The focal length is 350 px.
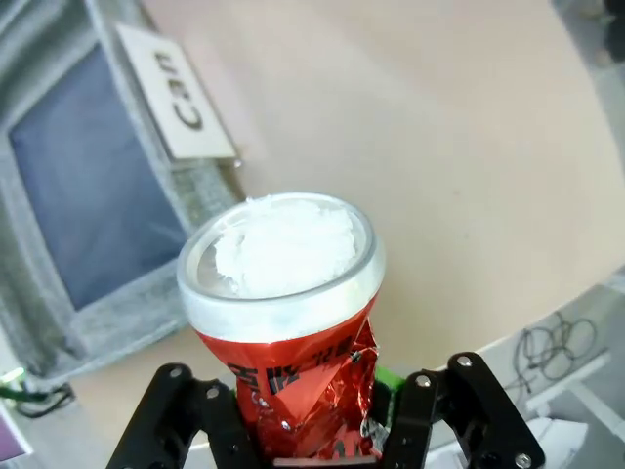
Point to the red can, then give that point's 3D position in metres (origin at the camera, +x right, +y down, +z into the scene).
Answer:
[298, 392], at (-0.004, 0.041, 0.092)

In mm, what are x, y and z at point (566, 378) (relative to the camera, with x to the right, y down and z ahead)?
(1045, 564, 1118)

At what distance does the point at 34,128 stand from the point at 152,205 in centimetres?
17.5

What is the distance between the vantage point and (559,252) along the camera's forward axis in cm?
24.9

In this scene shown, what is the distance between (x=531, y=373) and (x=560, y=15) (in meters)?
1.32

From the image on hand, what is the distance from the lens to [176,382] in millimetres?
101

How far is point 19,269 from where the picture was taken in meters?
0.26

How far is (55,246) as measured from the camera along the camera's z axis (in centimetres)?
27.6

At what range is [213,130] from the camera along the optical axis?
0.25 metres

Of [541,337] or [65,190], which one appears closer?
[65,190]

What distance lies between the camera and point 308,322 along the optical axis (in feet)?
0.29

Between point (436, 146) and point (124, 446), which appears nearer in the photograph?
point (124, 446)

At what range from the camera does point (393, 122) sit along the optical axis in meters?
0.25

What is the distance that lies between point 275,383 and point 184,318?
0.431 feet

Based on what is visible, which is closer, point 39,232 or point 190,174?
point 190,174

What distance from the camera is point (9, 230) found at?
0.843 feet

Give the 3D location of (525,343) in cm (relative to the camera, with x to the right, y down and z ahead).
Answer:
(79.5, 38.0, 112.4)

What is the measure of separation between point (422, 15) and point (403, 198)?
0.506 ft
